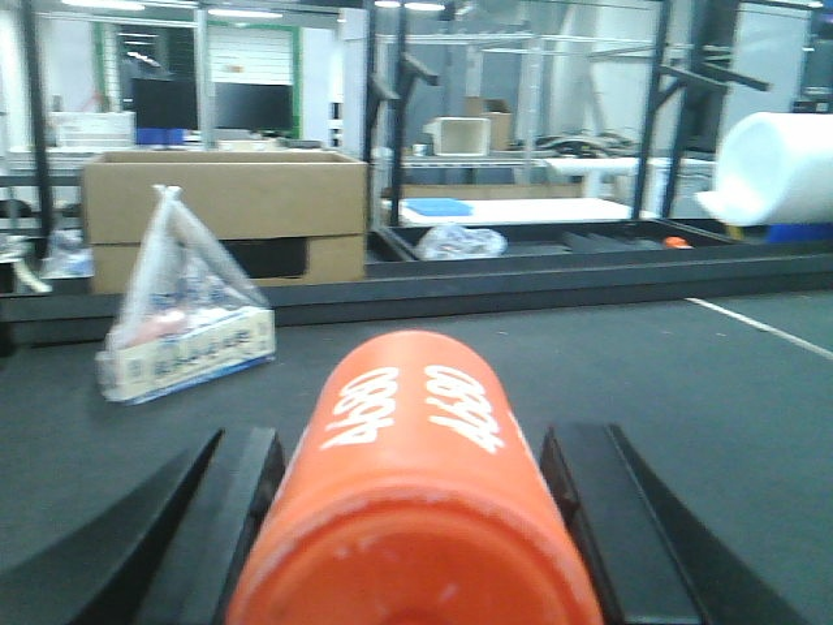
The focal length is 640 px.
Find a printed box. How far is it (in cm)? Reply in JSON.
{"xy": [181, 324], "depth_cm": 83.3}
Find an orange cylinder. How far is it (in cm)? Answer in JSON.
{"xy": [410, 508], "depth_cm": 8.8}
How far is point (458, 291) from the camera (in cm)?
116.0
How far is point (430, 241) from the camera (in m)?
1.918
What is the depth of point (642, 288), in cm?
127.5
